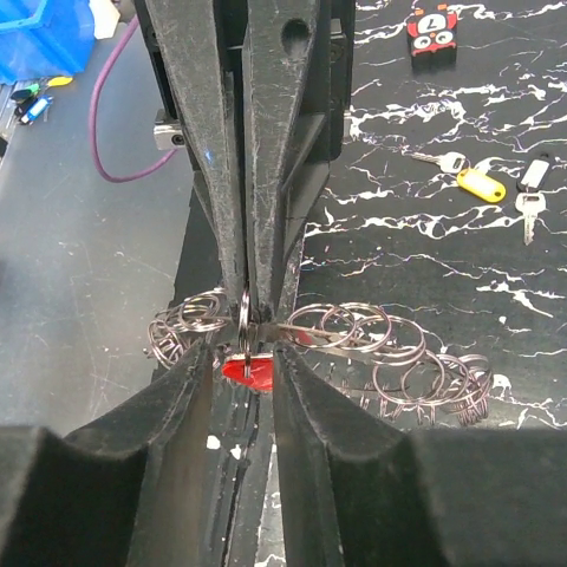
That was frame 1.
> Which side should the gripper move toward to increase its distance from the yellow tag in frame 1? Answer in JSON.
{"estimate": "left"}
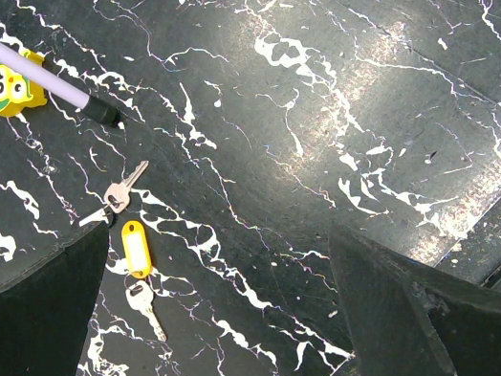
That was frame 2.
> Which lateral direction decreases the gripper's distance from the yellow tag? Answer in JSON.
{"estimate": "left"}
